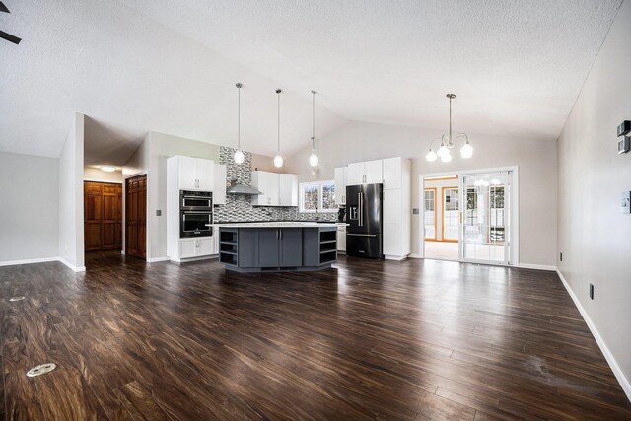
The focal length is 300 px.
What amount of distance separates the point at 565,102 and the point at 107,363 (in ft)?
16.9

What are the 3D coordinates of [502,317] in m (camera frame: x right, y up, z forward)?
(1.91, -1.10, 3.02)

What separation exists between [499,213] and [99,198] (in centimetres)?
1035

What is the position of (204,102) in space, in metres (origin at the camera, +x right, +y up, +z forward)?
(-2.19, 2.14, 5.84)

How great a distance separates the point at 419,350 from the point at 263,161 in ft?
24.3

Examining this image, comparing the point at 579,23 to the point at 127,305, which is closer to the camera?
the point at 579,23

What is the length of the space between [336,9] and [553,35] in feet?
5.53

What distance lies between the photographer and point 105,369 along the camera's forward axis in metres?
2.03

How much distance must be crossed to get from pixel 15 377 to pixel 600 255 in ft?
14.4

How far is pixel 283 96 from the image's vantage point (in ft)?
20.8

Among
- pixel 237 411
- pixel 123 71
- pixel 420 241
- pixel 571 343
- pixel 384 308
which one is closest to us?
pixel 237 411

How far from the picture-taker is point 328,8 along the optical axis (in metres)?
2.55

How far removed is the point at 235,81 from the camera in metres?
5.45

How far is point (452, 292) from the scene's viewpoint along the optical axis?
398cm

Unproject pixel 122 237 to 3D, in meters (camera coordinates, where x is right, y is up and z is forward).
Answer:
(-5.38, -0.74, 8.23)

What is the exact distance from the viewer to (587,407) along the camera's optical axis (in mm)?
1632

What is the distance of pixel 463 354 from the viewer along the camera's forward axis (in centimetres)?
224

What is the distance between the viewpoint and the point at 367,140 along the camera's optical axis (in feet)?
24.8

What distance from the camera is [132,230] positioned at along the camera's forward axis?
7.46 metres

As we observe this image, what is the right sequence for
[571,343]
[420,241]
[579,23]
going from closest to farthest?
[579,23]
[571,343]
[420,241]

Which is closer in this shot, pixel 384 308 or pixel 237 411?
pixel 237 411

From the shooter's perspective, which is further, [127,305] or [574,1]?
[127,305]

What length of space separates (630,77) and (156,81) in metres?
5.76
